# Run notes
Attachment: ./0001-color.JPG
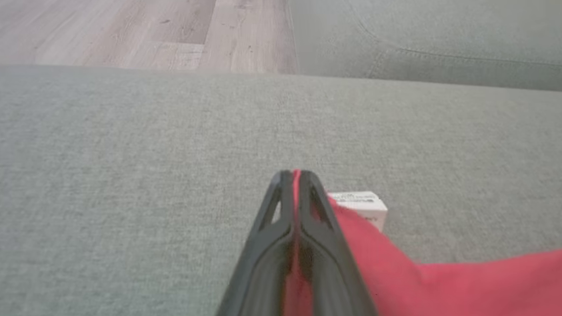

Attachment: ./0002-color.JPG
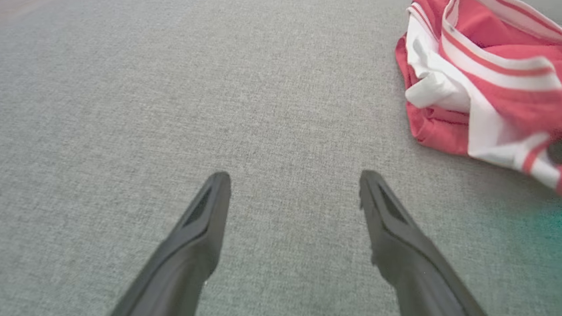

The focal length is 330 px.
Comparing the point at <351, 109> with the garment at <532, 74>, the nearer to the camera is the garment at <532, 74>.
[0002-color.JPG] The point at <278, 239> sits 15 cm from the camera.
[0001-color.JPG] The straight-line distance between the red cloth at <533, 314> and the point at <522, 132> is 15 cm.
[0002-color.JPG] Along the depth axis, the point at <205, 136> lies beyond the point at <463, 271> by 4 cm.
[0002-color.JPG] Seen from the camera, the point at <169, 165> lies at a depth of 17 cm.
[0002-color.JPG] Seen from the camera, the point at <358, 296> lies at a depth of 13 cm.
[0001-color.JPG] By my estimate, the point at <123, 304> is 13 cm from the camera.
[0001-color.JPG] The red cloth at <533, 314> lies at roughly 12 cm from the camera.
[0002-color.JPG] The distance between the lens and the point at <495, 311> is 13 cm.
